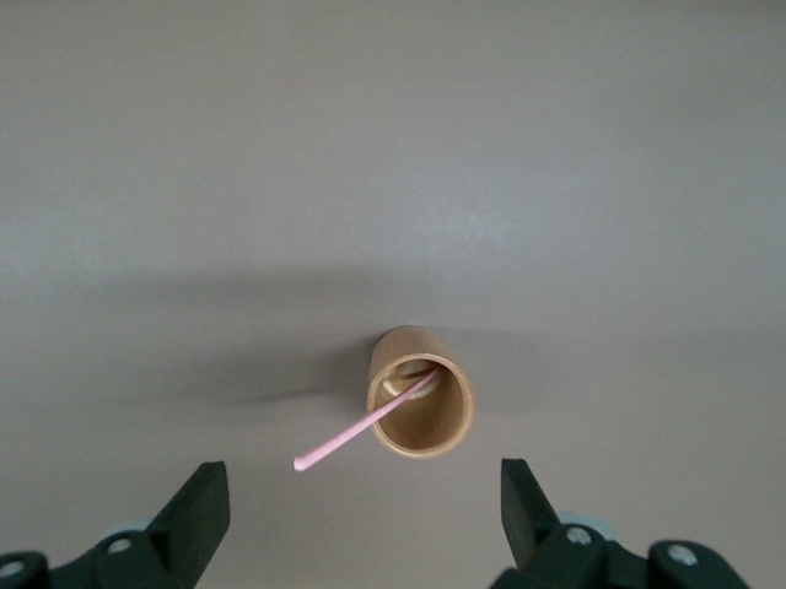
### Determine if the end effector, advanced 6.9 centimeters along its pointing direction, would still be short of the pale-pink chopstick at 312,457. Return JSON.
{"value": true}

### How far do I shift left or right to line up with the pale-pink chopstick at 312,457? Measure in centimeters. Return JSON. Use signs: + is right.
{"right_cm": -3.9}

